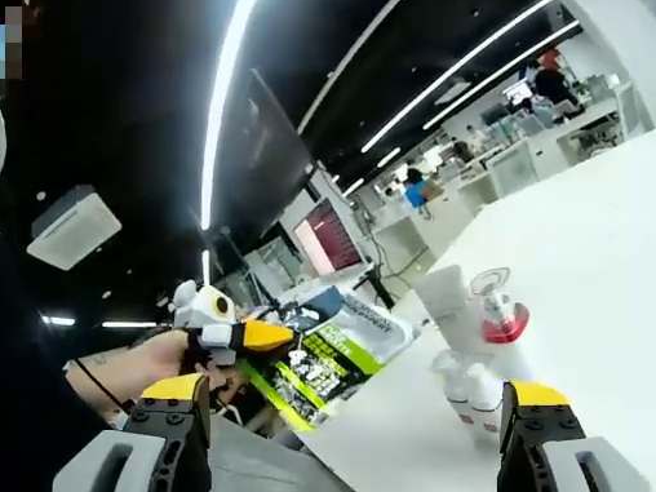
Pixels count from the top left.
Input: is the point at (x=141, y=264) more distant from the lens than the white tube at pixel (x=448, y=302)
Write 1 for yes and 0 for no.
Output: 1
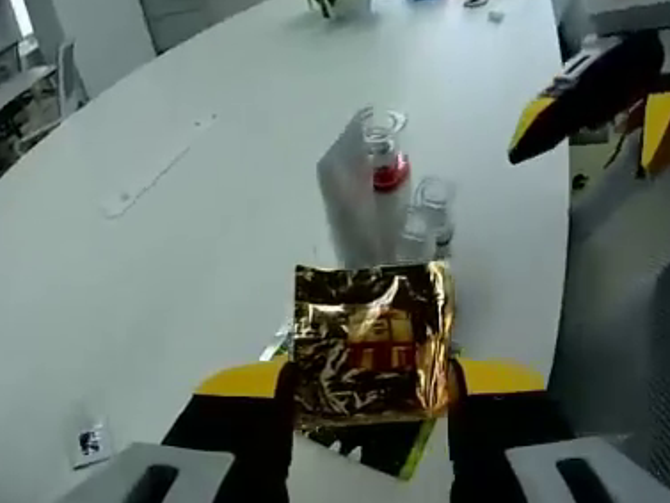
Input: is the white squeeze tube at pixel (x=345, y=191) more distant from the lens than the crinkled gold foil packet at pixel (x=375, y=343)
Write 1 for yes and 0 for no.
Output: 1
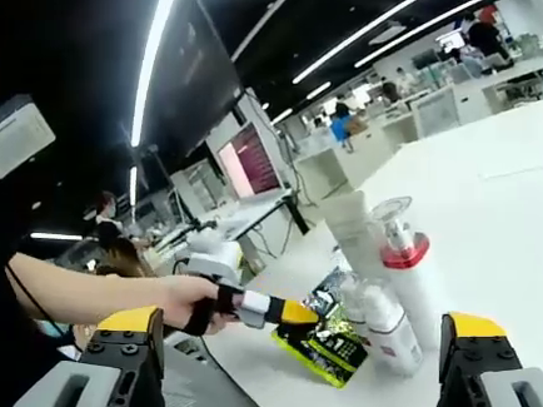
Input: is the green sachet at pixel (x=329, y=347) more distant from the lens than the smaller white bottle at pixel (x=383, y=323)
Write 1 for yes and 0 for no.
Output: 1
